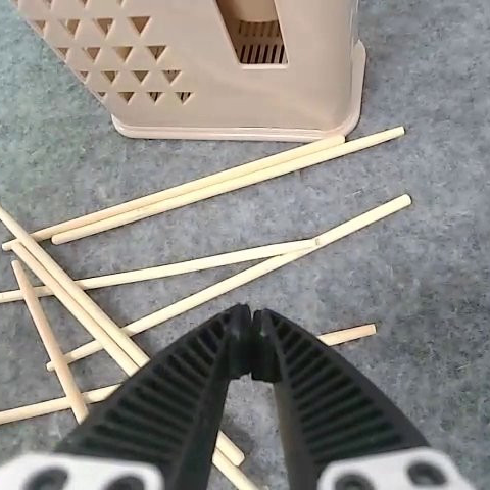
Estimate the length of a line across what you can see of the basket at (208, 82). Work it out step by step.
Physical span ≈ 14.7 cm
Edges: (72, 70), (363, 70)
Span in pixels = 363 - 72 = 291 px
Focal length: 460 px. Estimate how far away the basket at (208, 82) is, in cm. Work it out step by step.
Distance from the camera = focal length * physical span / span in pixels = 460 * 14.7 / 291 = 23.2 cm
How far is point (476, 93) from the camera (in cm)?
24.0
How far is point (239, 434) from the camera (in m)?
0.202
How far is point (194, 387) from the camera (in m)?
0.097
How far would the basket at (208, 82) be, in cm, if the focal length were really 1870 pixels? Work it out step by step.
Distance from the camera = focal length * physical span / span in pixels = 1870 * 14.7 / 291 = 94.5 cm
